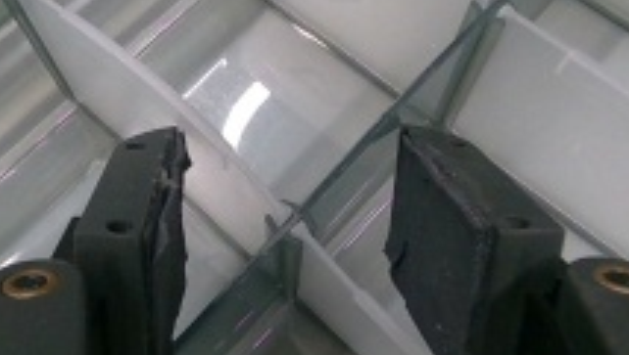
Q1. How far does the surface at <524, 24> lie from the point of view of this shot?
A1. approx. 10.2 centimeters

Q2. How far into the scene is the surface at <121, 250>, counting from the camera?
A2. approx. 6.5 centimeters

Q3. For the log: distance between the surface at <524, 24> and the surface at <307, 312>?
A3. approx. 6.4 centimeters

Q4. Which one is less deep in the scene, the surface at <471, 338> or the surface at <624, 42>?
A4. the surface at <471, 338>

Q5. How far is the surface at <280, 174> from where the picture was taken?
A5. approx. 13.5 centimeters

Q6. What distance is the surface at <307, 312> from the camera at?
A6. approx. 12.4 centimeters

